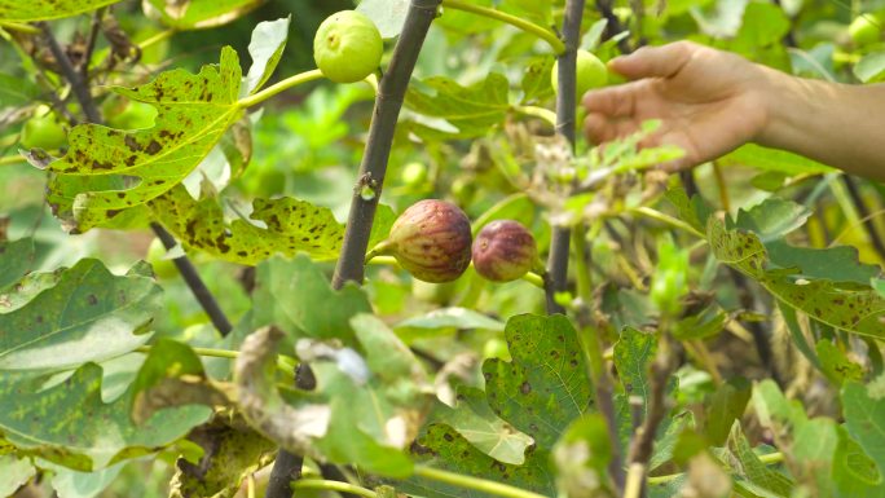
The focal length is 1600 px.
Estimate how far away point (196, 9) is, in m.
1.203
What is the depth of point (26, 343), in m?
0.831
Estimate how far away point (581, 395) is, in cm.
84.4
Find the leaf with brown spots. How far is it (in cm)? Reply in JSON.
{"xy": [254, 232], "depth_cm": 93.7}
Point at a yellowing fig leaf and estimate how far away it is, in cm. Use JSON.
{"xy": [149, 150], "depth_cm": 88.0}
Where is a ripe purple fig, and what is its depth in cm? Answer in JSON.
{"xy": [430, 241], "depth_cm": 87.5}
